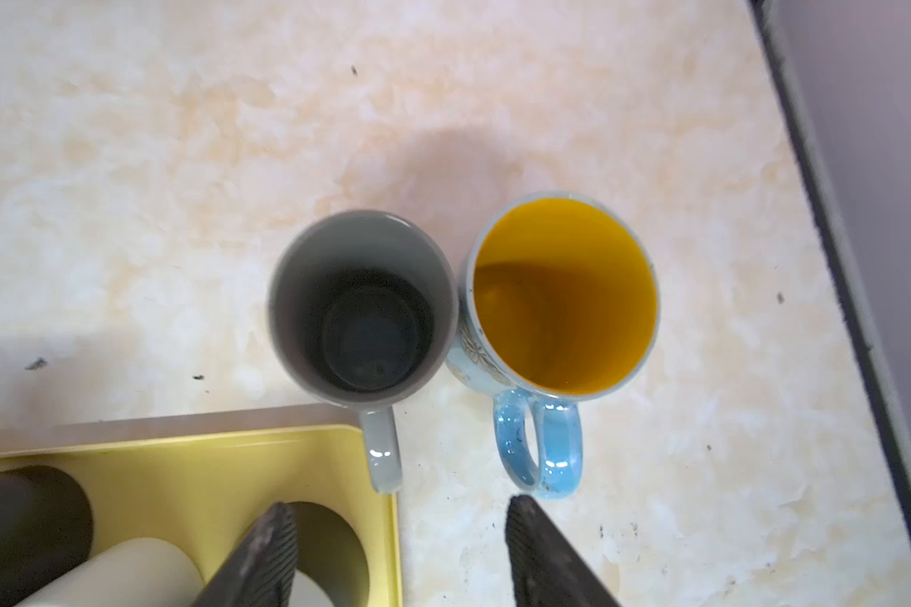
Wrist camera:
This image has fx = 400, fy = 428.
Operator: If this image were shown on a transparent display and viewed from its back, is the grey mug at pixel x=381, y=339 to the right or left of the blue mug at pixel x=553, y=342?
A) left
B) right
Robot: B
Operator: If the photo were rotated 180 degrees, which side of the grey mug at pixel x=381, y=339 would the blue mug at pixel x=553, y=342 be on, left or right?
A) left
B) right
Robot: A
Operator: After mirroring the image left-to-right, is the yellow tray at pixel x=182, y=479 on the right or left side?
A) right
B) left
Robot: A
